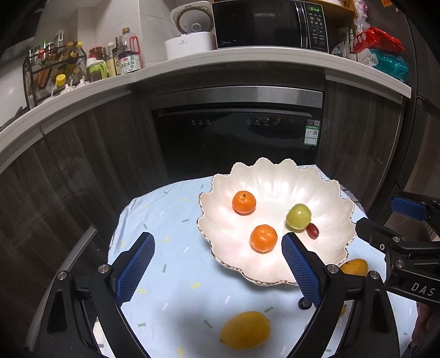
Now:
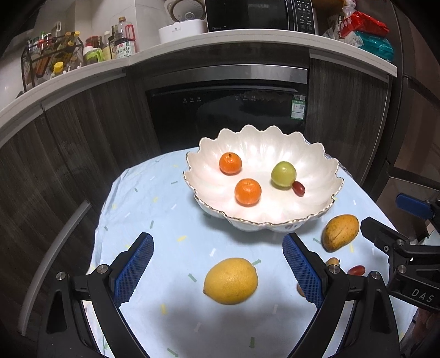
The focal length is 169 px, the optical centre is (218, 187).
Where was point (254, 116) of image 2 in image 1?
[265, 137]
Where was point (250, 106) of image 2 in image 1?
[262, 130]
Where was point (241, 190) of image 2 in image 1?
[257, 239]
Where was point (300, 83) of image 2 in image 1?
[315, 107]
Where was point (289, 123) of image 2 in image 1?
[302, 148]
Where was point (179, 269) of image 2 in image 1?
[195, 316]
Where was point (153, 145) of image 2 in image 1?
[159, 167]
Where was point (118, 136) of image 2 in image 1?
[123, 159]
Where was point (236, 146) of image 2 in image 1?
[250, 183]
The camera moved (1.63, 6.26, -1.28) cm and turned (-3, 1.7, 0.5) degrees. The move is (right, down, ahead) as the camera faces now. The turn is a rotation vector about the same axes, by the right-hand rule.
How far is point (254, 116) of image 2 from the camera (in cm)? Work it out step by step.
Match in image 1: (265, 137)
Lens distortion: too large to triangulate
Depth by eye ≈ 52.6 cm
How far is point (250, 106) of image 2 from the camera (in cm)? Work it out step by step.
Match in image 1: (262, 130)
Lens distortion: too large to triangulate
Depth by eye ≈ 50.6 cm
